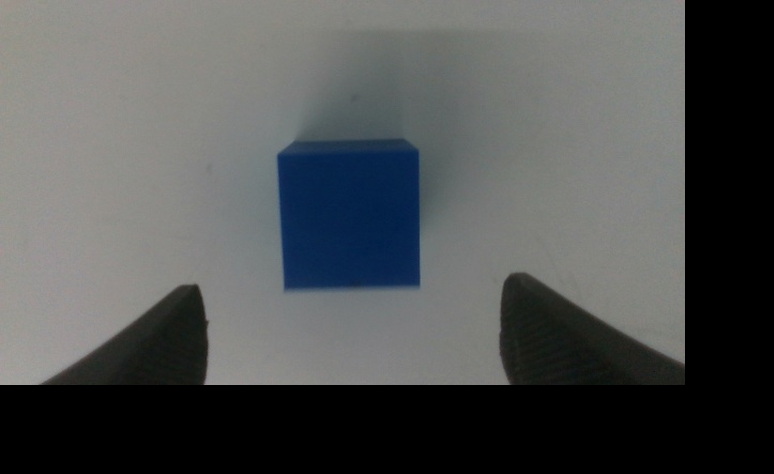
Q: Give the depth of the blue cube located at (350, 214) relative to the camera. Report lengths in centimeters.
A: Estimated at 17.0cm.
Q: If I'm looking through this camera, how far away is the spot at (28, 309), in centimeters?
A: The depth is 23.2cm.
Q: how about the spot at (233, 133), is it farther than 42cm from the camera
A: no
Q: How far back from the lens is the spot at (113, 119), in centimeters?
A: Approximately 21.8cm.
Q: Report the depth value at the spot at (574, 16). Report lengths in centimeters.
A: Close to 20.9cm.
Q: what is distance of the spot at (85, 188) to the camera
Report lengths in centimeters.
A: Looks like 22.3cm.
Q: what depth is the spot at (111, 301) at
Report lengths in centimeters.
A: Around 23.1cm.
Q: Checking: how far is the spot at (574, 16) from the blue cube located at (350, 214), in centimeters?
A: The distance is about 13.3cm.
